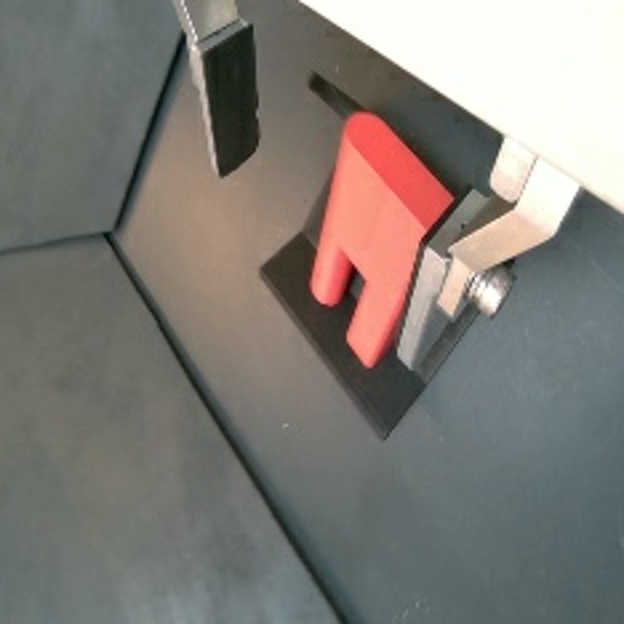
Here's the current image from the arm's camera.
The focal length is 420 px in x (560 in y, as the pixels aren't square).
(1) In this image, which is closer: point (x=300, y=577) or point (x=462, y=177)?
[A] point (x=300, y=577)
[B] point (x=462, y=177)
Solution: B
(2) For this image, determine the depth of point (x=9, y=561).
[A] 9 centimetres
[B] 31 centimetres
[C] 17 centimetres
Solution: B
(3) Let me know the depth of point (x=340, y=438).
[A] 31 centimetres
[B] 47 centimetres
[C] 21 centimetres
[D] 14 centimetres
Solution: A
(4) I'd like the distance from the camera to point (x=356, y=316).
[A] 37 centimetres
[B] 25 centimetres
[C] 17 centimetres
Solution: B
